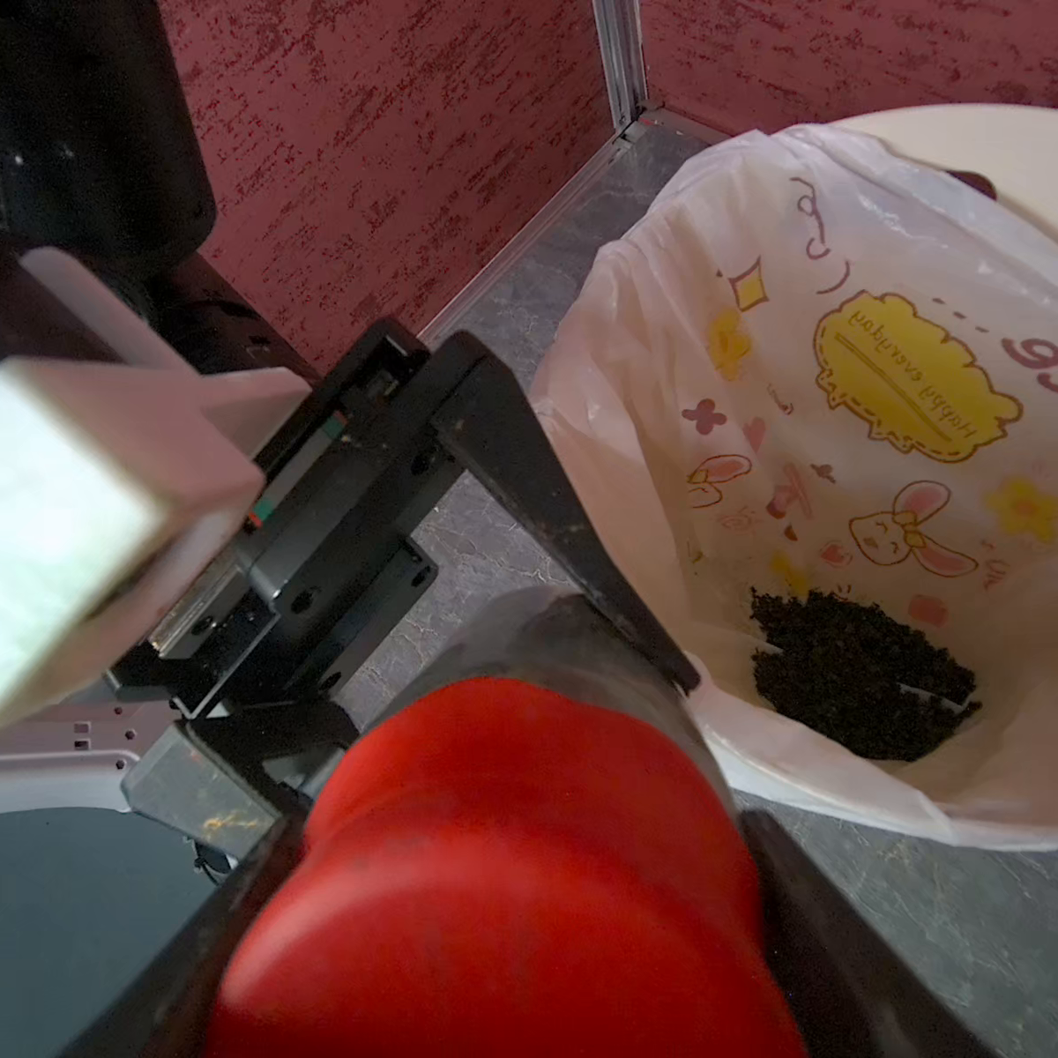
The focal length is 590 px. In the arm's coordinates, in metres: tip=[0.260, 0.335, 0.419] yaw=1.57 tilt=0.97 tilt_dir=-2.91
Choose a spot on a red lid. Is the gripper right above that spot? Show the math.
Red lid: pixel (520, 897)
Spot straight below the gripper: (517, 856)
Error right in the picture ~ 0.013 m
Error up in the picture ~ -0.002 m
Picture right, in the arm's axes = (cos(yaw), sin(yaw)) = (cos(1.57), sin(1.57)) = (0.001, 1.000)
Picture up, in the arm's axes = (-sin(yaw), cos(yaw)) = (-1.000, 0.001)
Move = error right * picture right + error up * picture up = 0.013 * (0.001, 1.000) + (-0.002) * (-1.000, 0.001) = (0.002, 0.013) m
Target = tip + move = (0.260, 0.335) + (0.002, 0.013) = (0.262, 0.348) m
Length of the move = sqrt(0.002**2 + 0.013**2) = 0.013 m
Lined up (within 0.02 m)? 0.013 < 0.02, so yes
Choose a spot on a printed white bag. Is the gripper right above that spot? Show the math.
Printed white bag: pixel (861, 398)
Spot straight below the gripper: (517, 856)
Error right in the picture ~ 0.128 m
Error up in the picture ~ 0.204 m
Picture right, in the arm's axes = (cos(yaw), sin(yaw)) = (cos(1.57), sin(1.57)) = (0.001, 1.000)
Picture up, in the arm's axes = (-sin(yaw), cos(yaw)) = (-1.000, 0.001)
Move = error right * picture right + error up * picture up = 0.128 * (0.001, 1.000) + 0.204 * (-1.000, 0.001) = (-0.204, 0.128) m
Target = tip + move = (0.260, 0.335) + (-0.204, 0.128) = (0.056, 0.463) m
Length of the move = sqrt((-0.204)**2 + 0.128**2) = 0.241 m
Lined up (within 0.02 m)? 0.241 >= 0.02, so no
